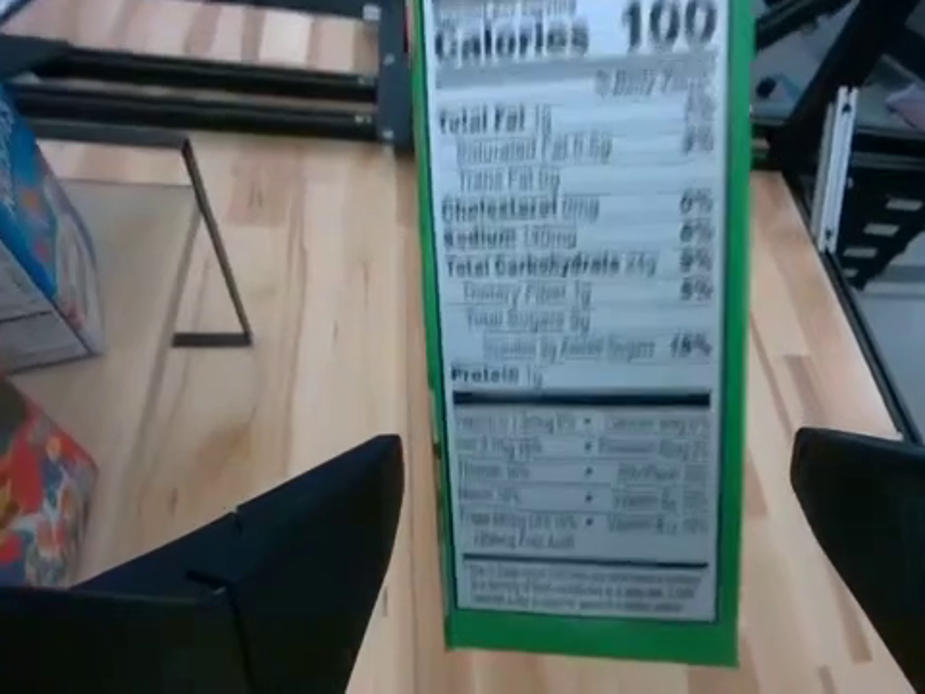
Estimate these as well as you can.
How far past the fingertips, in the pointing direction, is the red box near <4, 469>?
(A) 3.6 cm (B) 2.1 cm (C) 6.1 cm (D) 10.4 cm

C

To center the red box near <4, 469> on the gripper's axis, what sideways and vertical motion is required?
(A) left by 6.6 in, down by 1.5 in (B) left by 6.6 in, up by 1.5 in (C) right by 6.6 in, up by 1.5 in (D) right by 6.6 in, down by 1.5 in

A

